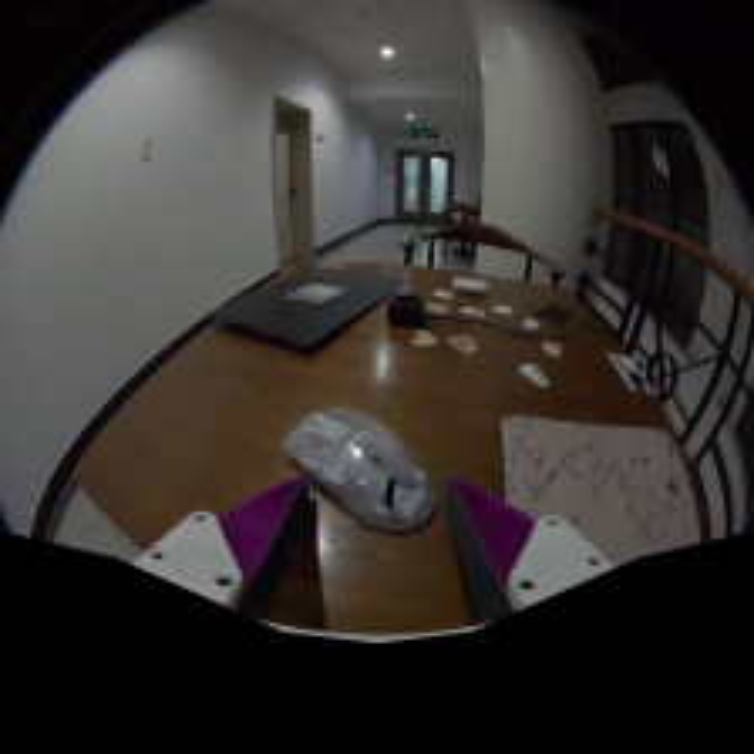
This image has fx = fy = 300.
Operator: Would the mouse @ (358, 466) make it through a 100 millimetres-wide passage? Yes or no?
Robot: Yes.
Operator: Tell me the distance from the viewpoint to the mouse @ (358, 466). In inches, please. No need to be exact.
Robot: Roughly 8 inches.
